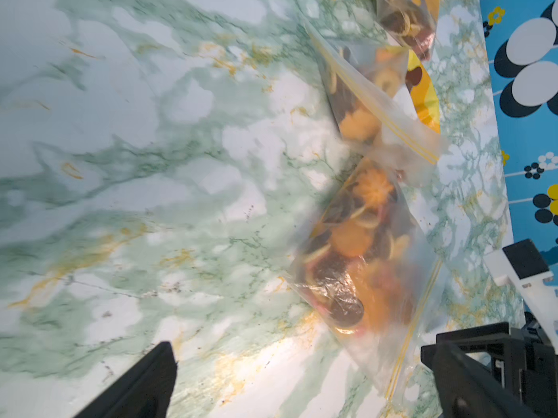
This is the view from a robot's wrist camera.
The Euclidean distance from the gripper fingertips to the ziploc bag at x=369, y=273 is 0.18 m.
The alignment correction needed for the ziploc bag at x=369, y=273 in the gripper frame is 0.07 m to the right and 0.08 m down.
